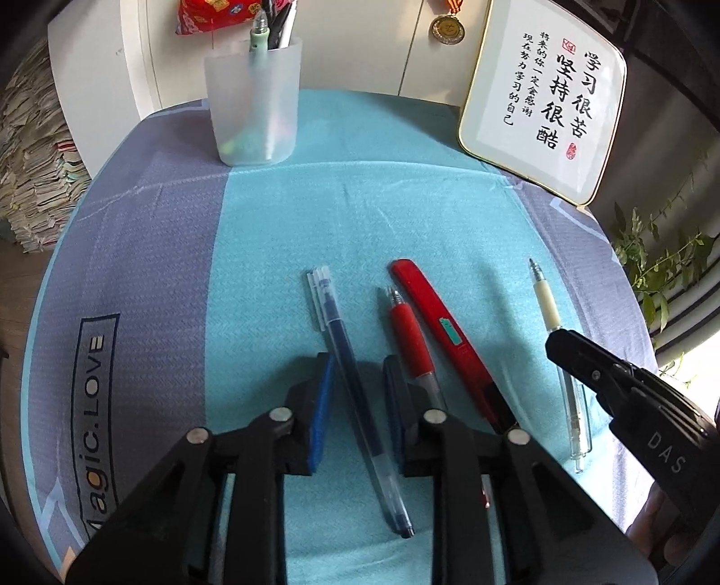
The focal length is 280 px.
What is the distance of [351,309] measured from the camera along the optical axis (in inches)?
5.62

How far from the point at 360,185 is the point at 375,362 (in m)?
0.126

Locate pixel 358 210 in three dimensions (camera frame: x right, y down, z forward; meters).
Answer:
(-0.002, -0.055, 0.178)

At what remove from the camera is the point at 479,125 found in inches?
8.66

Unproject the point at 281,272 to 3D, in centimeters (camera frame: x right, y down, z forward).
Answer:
(-4.4, -1.1, 14.7)

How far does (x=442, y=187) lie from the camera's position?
0.203m

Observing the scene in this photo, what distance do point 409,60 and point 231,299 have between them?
1.806ft

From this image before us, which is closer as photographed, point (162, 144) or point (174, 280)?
point (174, 280)

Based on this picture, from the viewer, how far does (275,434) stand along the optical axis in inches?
2.70

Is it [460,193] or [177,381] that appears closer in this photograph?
[177,381]

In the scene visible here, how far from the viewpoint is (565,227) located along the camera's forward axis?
219 mm

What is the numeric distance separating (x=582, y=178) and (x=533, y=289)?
7.68 inches

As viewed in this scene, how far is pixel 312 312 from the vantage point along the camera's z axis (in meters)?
0.139

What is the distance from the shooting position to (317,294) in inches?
5.67

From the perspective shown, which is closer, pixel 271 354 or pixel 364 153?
pixel 271 354

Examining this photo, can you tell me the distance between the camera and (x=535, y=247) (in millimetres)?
193
